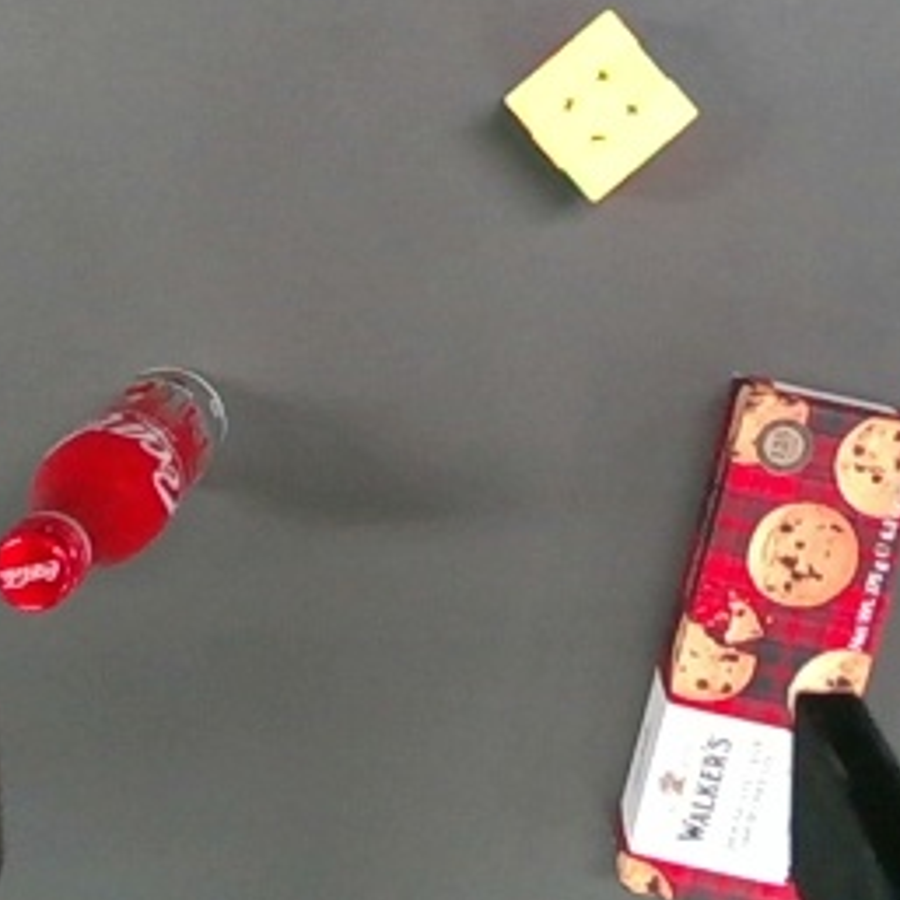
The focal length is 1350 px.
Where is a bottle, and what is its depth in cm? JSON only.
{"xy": [117, 478], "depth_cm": 49.6}
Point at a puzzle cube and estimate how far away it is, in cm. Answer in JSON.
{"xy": [600, 110], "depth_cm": 54.7}
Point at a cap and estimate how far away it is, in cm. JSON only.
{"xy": [40, 565], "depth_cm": 44.1}
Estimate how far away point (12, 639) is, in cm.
63.7
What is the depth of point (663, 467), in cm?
62.3
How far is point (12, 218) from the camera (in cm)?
61.0
